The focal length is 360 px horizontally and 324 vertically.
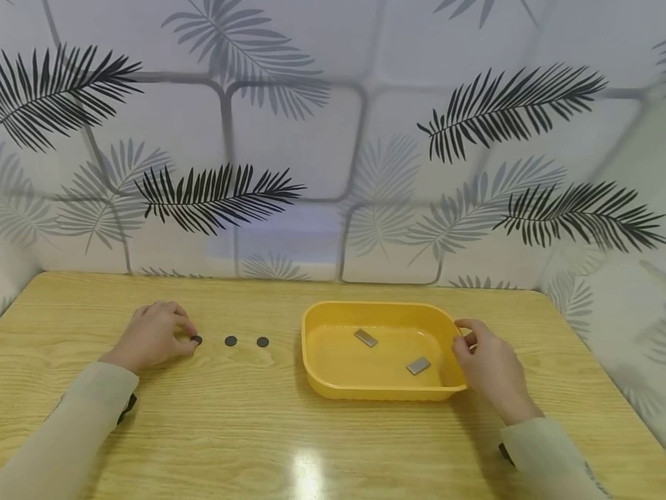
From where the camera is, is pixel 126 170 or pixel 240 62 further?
pixel 126 170

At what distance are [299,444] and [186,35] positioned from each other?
583mm

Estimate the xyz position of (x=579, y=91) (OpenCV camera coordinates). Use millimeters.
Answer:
(315, -227, 504)

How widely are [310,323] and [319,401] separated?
137 millimetres

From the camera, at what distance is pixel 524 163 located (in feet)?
1.889

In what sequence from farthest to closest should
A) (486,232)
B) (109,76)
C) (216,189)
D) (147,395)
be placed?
(486,232) > (216,189) > (147,395) > (109,76)

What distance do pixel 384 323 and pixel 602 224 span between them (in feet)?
1.297

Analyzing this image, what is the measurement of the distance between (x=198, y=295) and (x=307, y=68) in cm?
45.0

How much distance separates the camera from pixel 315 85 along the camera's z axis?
0.477m

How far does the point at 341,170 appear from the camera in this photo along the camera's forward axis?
1.849 feet

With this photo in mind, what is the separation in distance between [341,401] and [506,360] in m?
0.227

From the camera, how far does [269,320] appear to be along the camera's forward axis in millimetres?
616

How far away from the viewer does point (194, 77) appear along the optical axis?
45.1 centimetres

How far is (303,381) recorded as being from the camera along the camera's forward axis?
0.535 meters

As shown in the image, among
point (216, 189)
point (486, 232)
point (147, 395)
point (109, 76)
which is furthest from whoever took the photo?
point (486, 232)

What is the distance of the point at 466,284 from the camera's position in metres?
0.738

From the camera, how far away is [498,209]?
25.10 inches

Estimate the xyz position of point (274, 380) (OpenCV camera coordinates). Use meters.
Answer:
(-0.088, 0.217, 0.529)

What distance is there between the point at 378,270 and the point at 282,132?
1.093 feet

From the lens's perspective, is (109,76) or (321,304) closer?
(109,76)

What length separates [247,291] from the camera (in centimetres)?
66.3

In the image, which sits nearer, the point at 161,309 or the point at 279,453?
the point at 279,453

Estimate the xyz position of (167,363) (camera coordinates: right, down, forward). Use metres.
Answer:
(-0.255, 0.194, 0.527)
